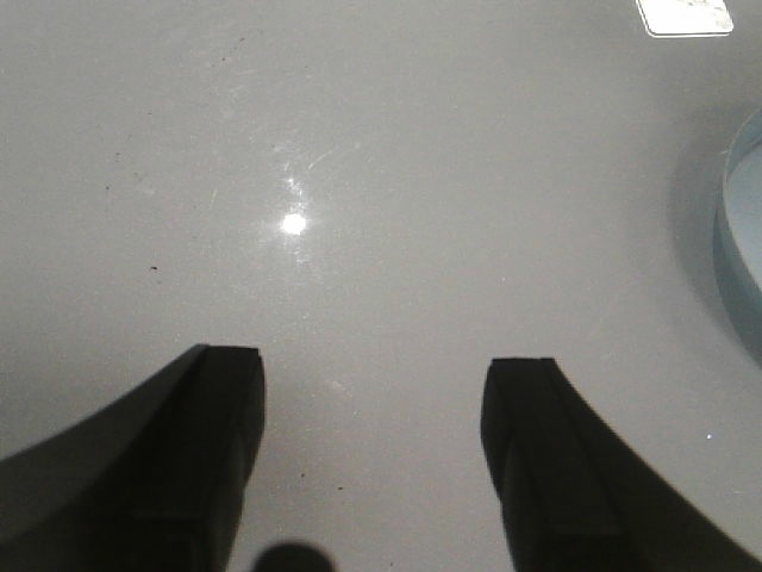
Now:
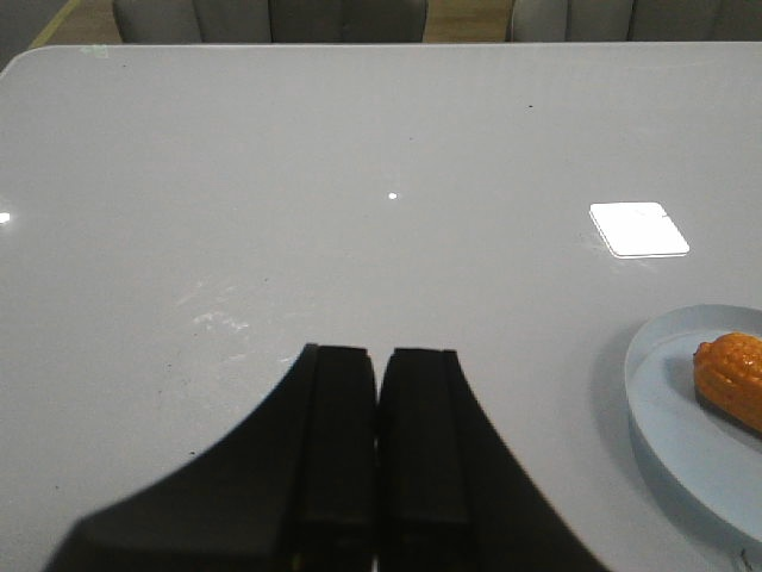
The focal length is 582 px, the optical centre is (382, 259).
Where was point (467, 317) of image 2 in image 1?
[508, 99]
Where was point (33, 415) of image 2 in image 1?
out of view
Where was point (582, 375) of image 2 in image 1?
[658, 177]
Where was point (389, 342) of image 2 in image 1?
[404, 132]
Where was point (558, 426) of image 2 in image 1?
[622, 242]
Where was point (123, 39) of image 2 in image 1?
out of view
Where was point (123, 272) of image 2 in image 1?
[45, 32]
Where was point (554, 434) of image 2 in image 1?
[615, 252]
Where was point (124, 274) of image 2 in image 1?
[47, 36]
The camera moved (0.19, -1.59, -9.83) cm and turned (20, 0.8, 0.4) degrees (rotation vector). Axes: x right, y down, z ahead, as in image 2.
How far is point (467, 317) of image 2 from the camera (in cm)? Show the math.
Same point in image 1: (508, 99)
Lens distortion: small
With the camera's turn undone = (508, 99) rotated by (-20, -0.8, -0.4) degrees = (495, 305)
Disparity in x = 495 - 467 = 28 px
Pixels from centre = 495 - 382 = 113 px
Depth = (focal length * move right - pixels from centre * move ahead) / disparity = (582 * 0.19 - 113 * (-9.83)) / 28 = (110.58 - (-1110.79)) / 28 = 1221.37 / 28 = 43.6 cm
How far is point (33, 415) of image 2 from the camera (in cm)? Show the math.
Same point in image 1: out of view, so can't triangulate
Depth by eye ≈ 36.9 cm
